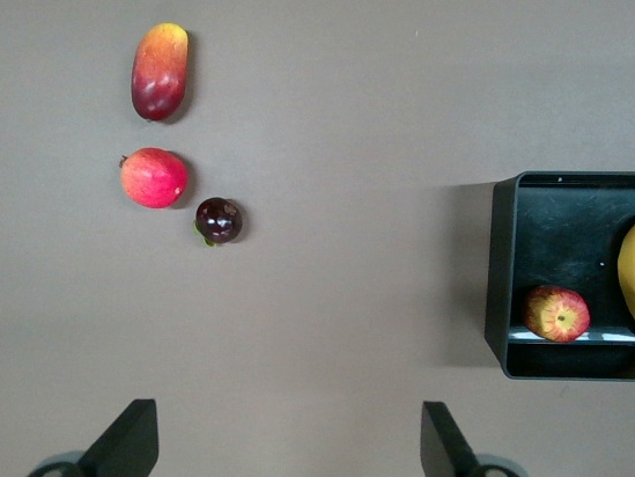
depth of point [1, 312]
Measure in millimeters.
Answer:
654 mm
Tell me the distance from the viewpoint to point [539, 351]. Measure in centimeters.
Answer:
59.1 cm
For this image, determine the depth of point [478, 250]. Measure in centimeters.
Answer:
60.8 cm
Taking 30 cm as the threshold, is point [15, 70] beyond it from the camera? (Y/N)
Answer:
Y
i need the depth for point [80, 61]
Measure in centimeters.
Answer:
61.1 cm
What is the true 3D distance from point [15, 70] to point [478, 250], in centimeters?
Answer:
67.8 cm
